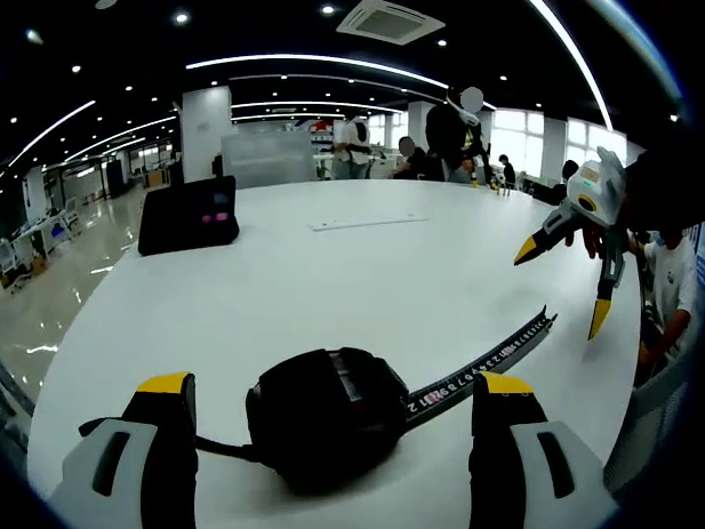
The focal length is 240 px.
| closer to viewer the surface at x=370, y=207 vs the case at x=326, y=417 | the case at x=326, y=417 |
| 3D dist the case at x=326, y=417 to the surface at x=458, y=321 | 0.221 m |
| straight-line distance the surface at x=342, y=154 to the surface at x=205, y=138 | 3.545 m |
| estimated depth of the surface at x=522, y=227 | 0.639 m |
